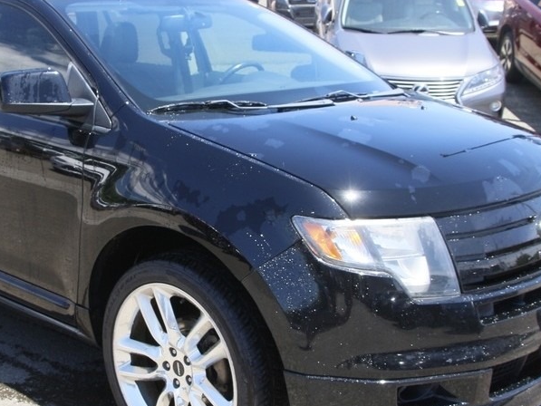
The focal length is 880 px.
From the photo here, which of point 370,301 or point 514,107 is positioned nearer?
point 370,301

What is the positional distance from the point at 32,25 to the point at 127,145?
921 millimetres

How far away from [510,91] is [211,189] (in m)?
10.2

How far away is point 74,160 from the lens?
11.3ft

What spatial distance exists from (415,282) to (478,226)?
0.31 m

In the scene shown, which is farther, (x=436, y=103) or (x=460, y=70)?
(x=460, y=70)

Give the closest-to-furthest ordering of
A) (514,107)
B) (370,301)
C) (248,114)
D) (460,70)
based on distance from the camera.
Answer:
(370,301) → (248,114) → (460,70) → (514,107)

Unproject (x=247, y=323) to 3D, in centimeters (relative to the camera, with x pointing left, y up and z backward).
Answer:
(8, -40, -294)

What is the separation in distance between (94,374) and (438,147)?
6.40ft

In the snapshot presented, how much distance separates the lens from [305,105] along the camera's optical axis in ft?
12.1

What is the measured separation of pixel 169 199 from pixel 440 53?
6.47 metres

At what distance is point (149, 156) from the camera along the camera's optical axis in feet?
10.6

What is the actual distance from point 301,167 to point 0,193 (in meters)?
1.52

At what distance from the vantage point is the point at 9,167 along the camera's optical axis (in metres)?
3.73

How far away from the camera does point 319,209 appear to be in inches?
112

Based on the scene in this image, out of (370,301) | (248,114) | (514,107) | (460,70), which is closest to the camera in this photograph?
(370,301)

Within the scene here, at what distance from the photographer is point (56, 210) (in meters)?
3.55

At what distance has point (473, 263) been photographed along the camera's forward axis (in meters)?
2.90

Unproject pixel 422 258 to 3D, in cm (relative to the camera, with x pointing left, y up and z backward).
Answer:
(-48, -18, -284)

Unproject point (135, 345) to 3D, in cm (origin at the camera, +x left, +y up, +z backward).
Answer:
(51, -54, -332)

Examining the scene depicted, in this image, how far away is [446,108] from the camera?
395 centimetres

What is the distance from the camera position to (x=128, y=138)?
3.32m

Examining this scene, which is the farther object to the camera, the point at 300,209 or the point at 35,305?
the point at 35,305
